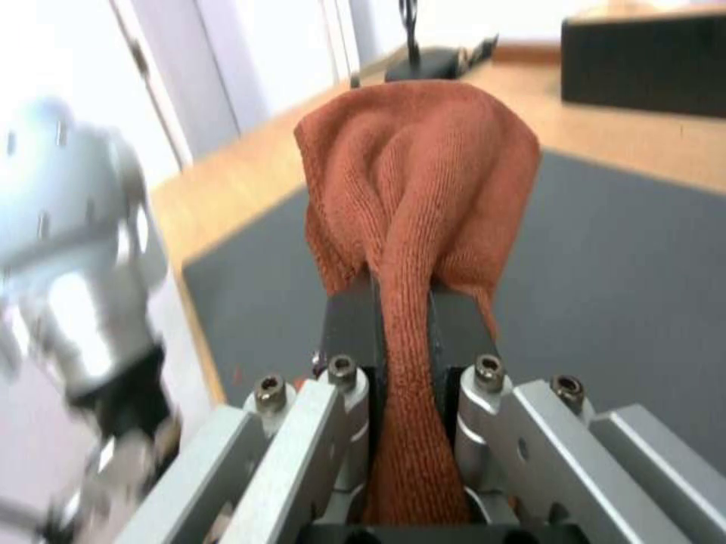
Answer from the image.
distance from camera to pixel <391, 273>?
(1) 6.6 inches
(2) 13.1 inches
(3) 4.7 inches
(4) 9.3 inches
(3)

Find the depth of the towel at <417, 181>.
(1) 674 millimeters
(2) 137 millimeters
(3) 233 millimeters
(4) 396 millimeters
(2)

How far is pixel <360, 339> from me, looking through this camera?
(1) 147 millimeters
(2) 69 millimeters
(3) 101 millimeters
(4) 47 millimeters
(3)

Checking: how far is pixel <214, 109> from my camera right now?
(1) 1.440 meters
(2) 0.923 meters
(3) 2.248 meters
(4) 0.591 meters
(2)

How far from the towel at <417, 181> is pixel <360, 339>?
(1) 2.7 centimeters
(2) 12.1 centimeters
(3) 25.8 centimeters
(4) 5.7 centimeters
(4)

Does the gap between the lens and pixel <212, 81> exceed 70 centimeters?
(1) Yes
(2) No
(1)

